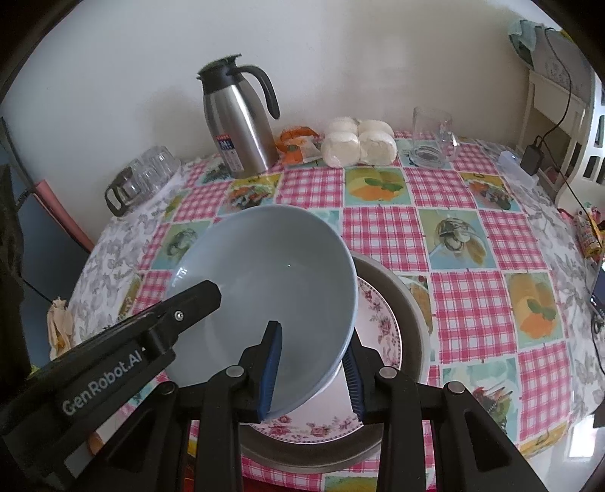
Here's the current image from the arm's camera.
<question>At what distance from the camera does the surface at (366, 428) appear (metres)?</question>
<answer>0.153</answer>
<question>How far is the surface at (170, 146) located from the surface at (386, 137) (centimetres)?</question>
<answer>66.4</answer>
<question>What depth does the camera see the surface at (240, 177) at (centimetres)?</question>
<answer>48.1</answer>
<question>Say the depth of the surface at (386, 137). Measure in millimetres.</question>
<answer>368</answer>
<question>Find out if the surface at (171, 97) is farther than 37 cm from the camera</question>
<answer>yep</answer>
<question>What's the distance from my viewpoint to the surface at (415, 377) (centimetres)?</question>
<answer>16.8</answer>
